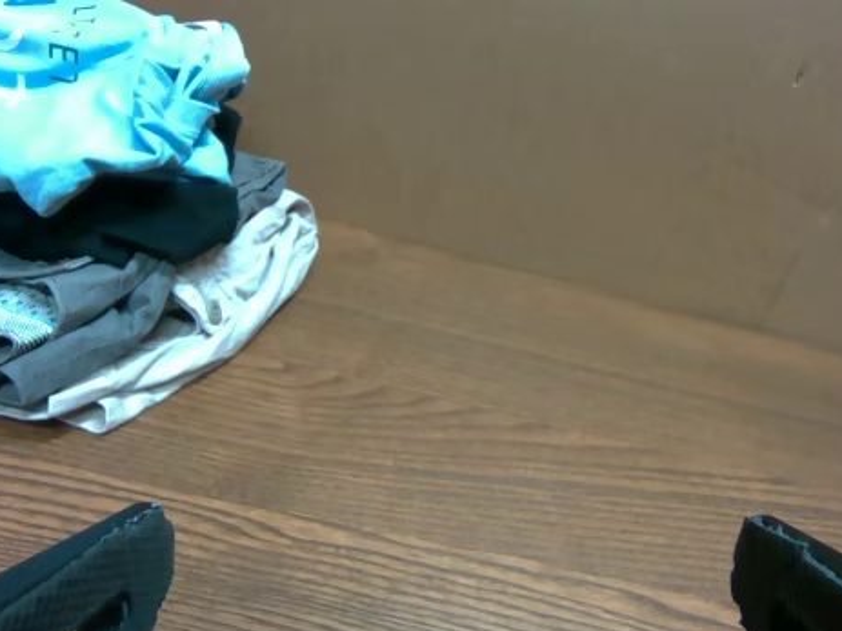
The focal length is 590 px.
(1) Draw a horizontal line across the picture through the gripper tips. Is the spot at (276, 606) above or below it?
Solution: below
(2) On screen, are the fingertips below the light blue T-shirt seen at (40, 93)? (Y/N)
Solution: Y
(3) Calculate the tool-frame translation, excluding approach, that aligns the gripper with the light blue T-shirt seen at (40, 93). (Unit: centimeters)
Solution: left: 23.2, then up: 4.7
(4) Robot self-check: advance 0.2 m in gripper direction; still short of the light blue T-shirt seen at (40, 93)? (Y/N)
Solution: Y
